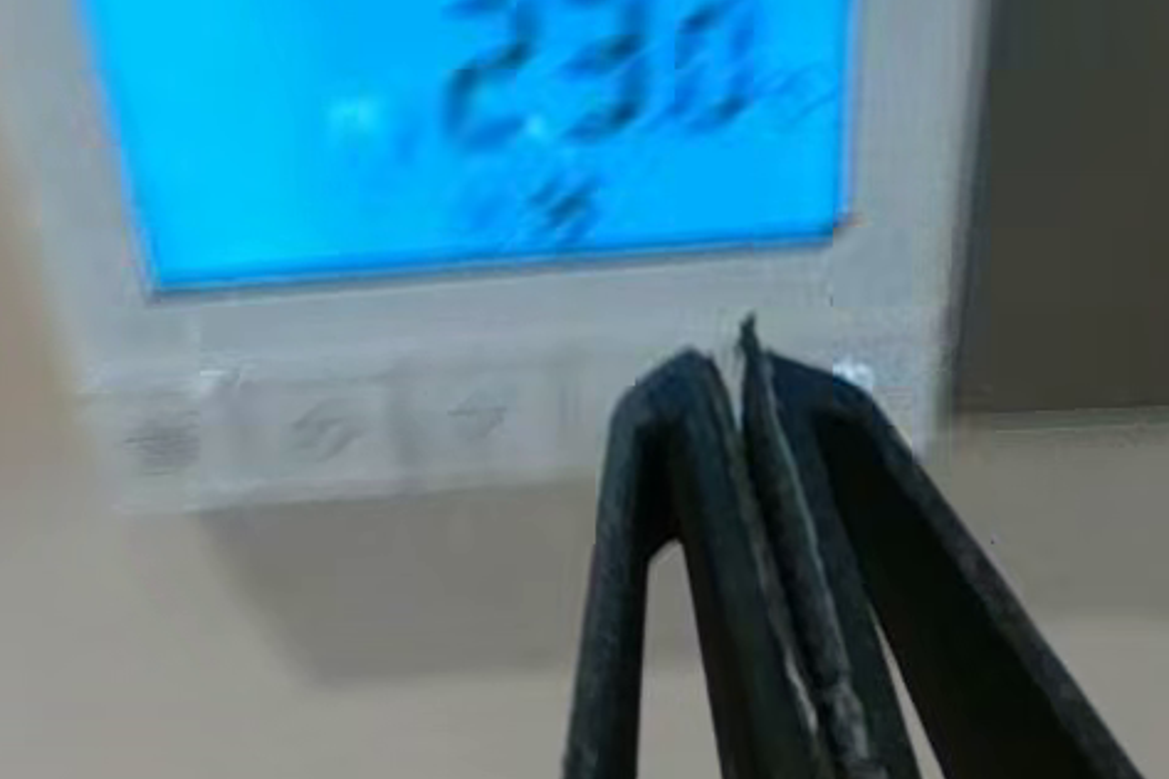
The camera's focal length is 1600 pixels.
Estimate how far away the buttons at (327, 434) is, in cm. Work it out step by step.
True span ≈ 1.4 cm
Edges: (246, 440), (391, 430)
Span in the image = √((391 − 246)² + (440 − 430)²) = 145 px
Depth = focal length × true span ÷ span in the image = 1600 × 1.4 ÷ 145 = 15.4 cm
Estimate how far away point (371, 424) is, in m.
0.16
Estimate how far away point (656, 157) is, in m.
0.14
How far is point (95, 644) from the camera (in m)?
0.20
